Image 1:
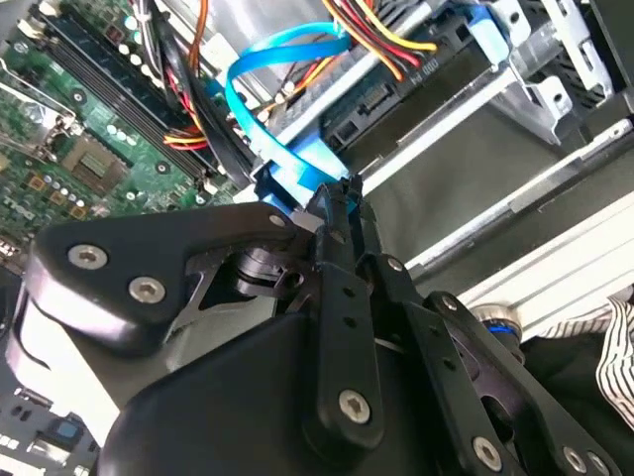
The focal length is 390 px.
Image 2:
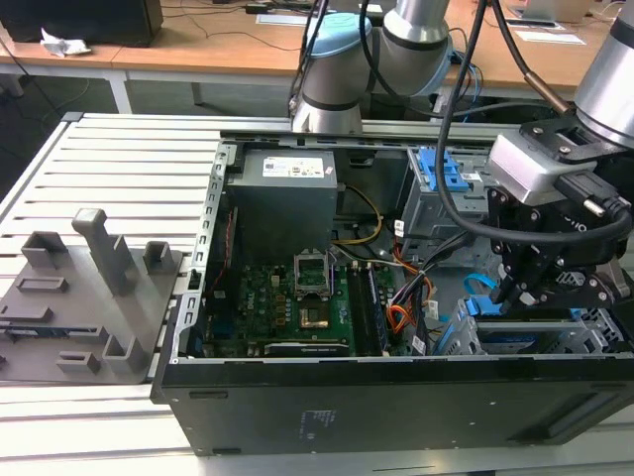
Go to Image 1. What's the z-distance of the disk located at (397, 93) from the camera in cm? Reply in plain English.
In camera coordinates, the disk located at (397, 93) has a depth of 14.5 centimeters.
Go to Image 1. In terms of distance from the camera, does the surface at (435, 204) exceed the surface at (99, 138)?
No.
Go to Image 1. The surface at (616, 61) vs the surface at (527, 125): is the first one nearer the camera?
Yes.
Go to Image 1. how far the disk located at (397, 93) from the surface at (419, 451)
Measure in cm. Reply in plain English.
The disk located at (397, 93) and the surface at (419, 451) are 11.9 centimeters apart.
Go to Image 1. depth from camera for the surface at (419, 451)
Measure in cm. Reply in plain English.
Looking through the camera, the surface at (419, 451) is about 6.8 centimeters away.
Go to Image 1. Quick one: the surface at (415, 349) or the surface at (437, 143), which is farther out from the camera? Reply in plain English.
Of the surface at (437, 143) and the surface at (415, 349), the one sitting further away is the surface at (437, 143).
